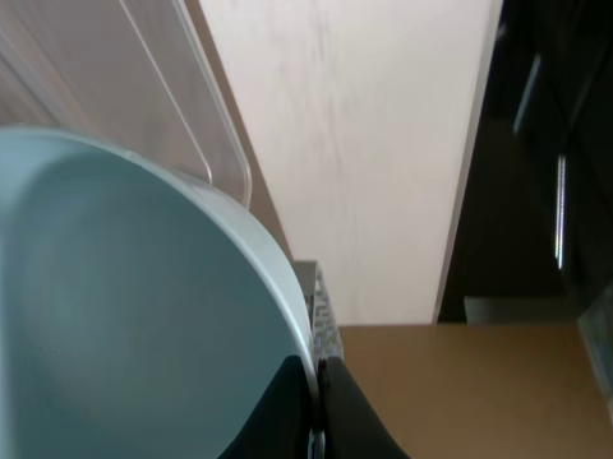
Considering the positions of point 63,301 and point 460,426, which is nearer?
point 63,301

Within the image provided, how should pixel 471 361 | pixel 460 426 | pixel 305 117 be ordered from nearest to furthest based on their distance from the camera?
pixel 305 117, pixel 460 426, pixel 471 361

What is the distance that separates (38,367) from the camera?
13.9cm

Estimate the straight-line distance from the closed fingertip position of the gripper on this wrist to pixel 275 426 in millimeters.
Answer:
34

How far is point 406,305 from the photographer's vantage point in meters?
1.15

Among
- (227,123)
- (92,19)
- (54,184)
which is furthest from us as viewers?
(227,123)

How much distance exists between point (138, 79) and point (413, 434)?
1.12m

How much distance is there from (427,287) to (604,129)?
3.795ft

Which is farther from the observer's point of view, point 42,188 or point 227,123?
point 227,123

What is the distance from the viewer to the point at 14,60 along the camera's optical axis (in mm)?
238

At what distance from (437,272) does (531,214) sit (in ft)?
3.44

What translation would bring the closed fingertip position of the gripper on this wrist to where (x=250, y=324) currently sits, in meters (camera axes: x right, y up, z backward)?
(-0.016, 0.005, -0.030)

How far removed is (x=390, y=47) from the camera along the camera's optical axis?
0.55 m

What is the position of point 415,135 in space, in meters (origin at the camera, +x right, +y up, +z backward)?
(0.176, 0.151, -0.667)

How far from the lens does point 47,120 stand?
26.3 centimetres

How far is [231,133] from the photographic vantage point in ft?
1.03

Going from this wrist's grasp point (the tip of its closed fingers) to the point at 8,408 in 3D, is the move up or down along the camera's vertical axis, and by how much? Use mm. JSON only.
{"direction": "down", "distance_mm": 24}

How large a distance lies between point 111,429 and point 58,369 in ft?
0.09

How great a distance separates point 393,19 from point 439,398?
98.9 cm

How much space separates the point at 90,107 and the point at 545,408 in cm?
123.9

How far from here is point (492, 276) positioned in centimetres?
170.6

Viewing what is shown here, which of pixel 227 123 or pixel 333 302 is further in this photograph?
pixel 333 302

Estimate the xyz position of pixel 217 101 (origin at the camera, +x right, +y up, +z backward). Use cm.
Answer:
(-6.2, 9.0, -29.1)

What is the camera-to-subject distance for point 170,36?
0.25m

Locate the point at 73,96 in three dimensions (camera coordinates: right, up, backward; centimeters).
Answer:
(-15.9, 9.1, -28.2)

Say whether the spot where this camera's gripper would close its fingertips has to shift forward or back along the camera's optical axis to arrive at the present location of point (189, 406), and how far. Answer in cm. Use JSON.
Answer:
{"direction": "forward", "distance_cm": 4.5}

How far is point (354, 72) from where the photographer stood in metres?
0.58
